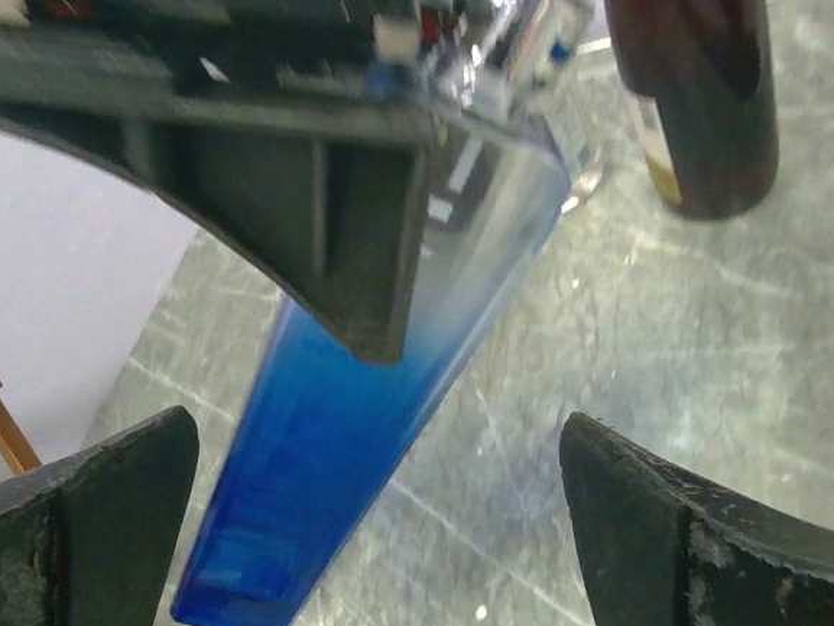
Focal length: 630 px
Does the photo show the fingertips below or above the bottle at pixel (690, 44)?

below

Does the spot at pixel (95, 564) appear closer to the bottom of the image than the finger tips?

yes

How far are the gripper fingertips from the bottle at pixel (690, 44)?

0.277 m

